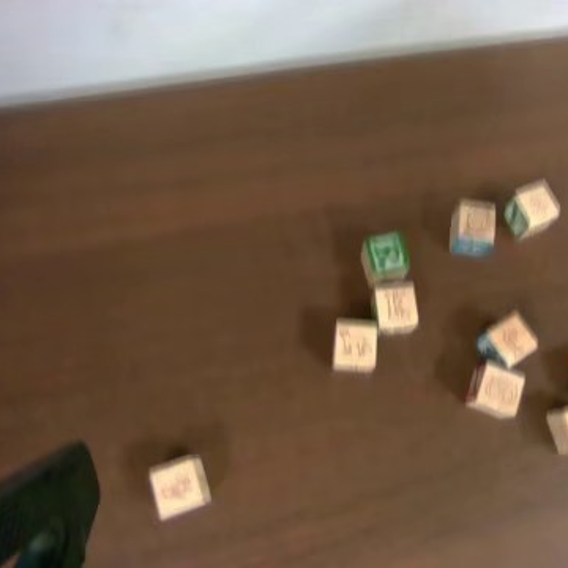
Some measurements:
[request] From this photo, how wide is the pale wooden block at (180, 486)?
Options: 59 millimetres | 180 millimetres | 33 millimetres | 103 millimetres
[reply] 33 millimetres
